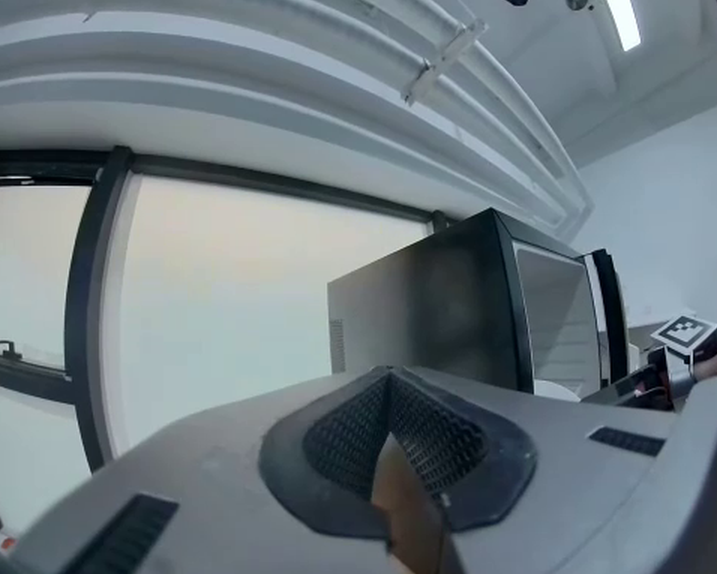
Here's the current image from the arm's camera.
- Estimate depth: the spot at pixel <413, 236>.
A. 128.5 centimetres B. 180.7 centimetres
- A. 128.5 centimetres
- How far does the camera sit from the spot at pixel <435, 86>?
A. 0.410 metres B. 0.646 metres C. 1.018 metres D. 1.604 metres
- B. 0.646 metres
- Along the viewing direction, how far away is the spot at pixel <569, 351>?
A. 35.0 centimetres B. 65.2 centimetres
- A. 35.0 centimetres
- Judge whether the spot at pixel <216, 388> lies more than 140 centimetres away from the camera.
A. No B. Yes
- A. No
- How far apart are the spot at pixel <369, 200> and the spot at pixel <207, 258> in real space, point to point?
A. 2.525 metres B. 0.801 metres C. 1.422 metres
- B. 0.801 metres
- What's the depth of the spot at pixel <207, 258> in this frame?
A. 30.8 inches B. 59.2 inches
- A. 30.8 inches
